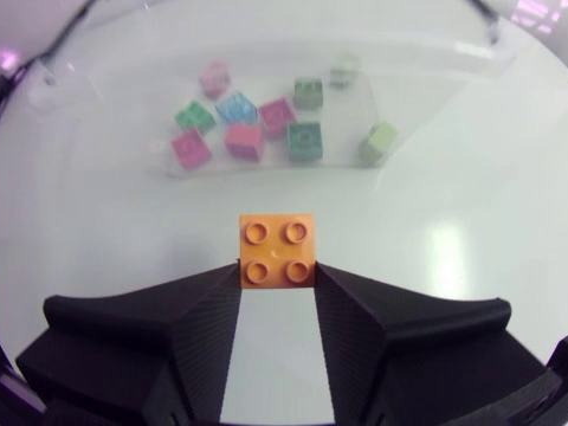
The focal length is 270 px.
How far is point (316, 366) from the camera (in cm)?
20.0
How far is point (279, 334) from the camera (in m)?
0.211
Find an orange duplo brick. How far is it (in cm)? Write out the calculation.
Position in the image: (276, 251)
Endpoints: (239, 250), (314, 250)
Apparent size = 314 - 239 = 75 px
True size ~ 2.9 cm
Distance = focal length * true size / apparent size = 270 * 2.9 / 75 = 10.4 cm
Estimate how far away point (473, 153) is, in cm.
25.2
